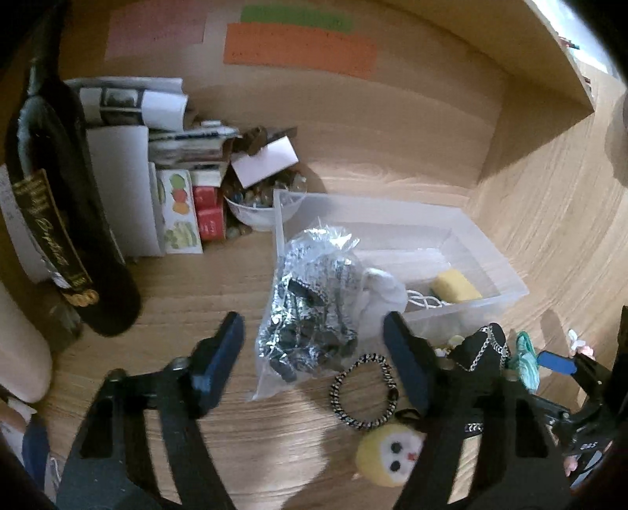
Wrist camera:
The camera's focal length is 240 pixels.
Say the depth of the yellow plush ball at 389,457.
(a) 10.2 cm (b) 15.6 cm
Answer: (a) 10.2 cm
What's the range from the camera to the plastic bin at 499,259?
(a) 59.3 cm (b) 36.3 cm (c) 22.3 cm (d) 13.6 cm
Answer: (c) 22.3 cm
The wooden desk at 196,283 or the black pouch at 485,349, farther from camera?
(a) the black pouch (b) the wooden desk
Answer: (b) the wooden desk
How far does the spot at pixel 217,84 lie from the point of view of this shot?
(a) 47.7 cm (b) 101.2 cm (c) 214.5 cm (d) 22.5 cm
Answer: (d) 22.5 cm
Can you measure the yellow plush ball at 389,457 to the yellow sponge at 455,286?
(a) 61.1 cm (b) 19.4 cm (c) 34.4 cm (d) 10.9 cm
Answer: (b) 19.4 cm
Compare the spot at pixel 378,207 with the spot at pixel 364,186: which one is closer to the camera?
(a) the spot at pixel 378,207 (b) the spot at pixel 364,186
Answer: (a) the spot at pixel 378,207
